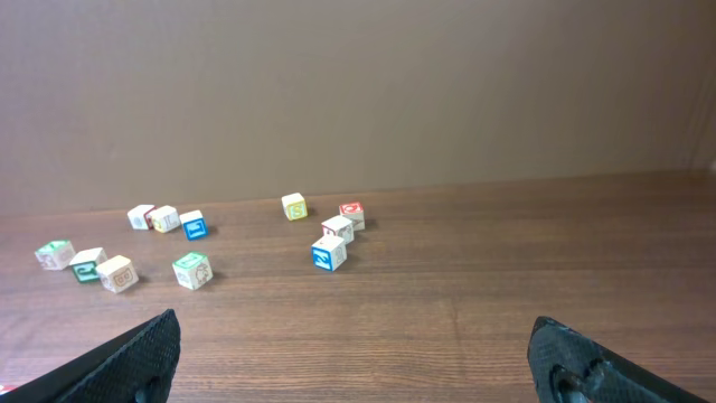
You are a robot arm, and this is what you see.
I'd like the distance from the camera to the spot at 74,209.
682 mm
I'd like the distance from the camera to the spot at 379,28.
534 mm
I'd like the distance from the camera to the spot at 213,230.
563 mm
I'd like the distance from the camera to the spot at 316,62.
556 mm
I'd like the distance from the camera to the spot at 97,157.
636 mm
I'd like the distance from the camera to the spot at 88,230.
605 mm
